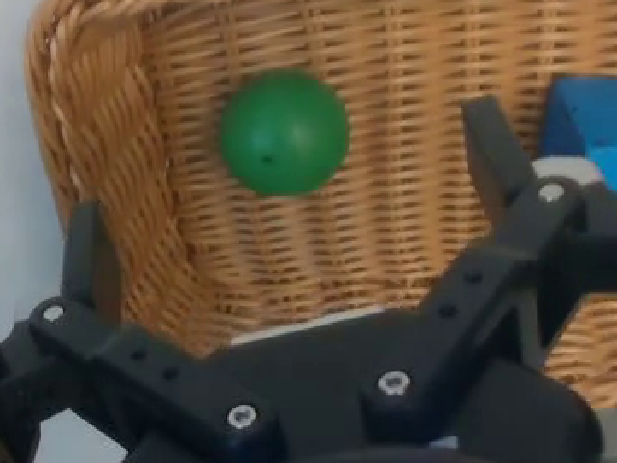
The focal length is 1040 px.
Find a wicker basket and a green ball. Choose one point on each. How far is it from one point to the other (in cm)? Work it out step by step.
Wicker basket: pixel (424, 21), depth ≈ 35.5 cm
Green ball: pixel (284, 120), depth ≈ 35.0 cm
Gap across the image ≈ 5.9 cm
Depth gap = 35.5 - 35.0 = 0.5 cm
Distance = √(gap across the image² + depth gap²) = √(5.9² + 0.5²) = 5.9 cm
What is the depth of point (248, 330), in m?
0.43
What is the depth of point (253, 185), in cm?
37.4
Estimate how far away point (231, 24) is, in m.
0.36
